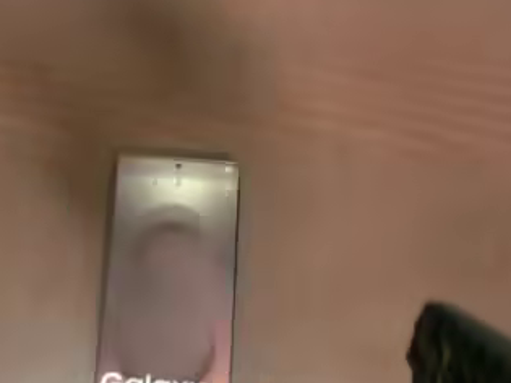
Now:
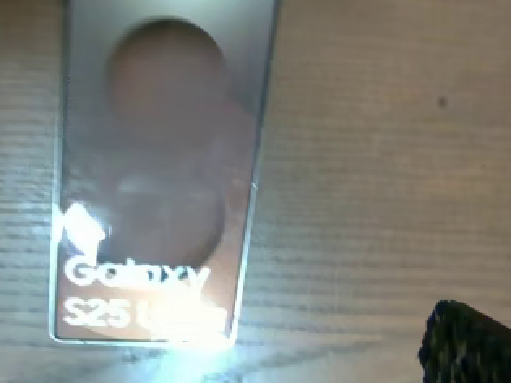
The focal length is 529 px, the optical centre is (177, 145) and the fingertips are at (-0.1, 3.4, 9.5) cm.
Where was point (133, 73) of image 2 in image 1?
[150, 254]
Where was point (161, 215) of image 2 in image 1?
[168, 345]
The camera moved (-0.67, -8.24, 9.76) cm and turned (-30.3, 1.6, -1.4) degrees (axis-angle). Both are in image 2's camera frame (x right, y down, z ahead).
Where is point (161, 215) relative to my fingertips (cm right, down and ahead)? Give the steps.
In image 1: (168, 345)
Lens distortion: small
Corrected for the turn = (168, 345) rotated by (30.3, -1.6, 1.4) degrees = (152, 55)
Disparity in y = 55 − 215 = -160 px
Pixels from centre = 55 − 145 = -90 px
Depth = (focal length × move down − pixels from centre × move ahead) ÷ disparity = (529 × (-8.24) − (-90) × 9.76) ÷ (-160) = (-4358.96 − (-878.4)) ÷ (-160) = -3480.56 ÷ (-160) = 21.8 cm
Right of the camera = (x − centre x) × depth ÷ focal length = (161 − 177) × 21.8 ÷ 529 = -0.7 cm
Down from the camera = (y − centre y) × depth ÷ focal length = (215 − 145) × 21.8 ÷ 529 = 2.9 cm
Offset = (right, down, depth) − fingertips = (-0.7, 2.9, 21.8) − (-0.1, 3.4, 9.5) = (-0.6, -0.5, 12.3) cm
Is that point where the fingertips would close? no
